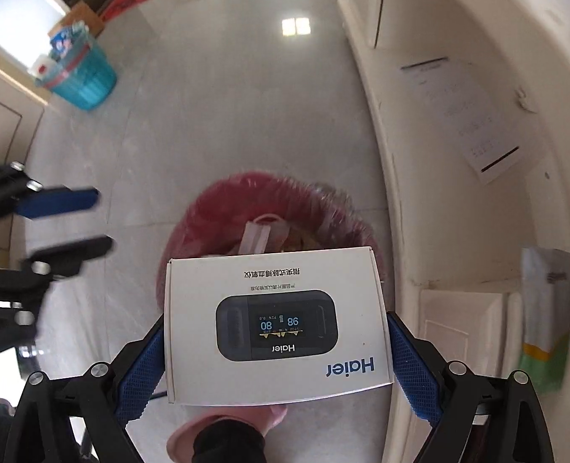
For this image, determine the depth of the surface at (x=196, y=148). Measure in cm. 54.3cm
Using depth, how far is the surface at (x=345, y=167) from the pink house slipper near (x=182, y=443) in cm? 56.7cm
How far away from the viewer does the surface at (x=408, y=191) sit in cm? 36.8cm
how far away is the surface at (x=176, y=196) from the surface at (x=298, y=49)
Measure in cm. 49.6cm
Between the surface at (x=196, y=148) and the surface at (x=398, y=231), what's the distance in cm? 45.2cm
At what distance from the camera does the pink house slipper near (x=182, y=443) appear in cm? 27.3cm
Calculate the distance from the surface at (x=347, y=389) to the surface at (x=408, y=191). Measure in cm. 35.1cm
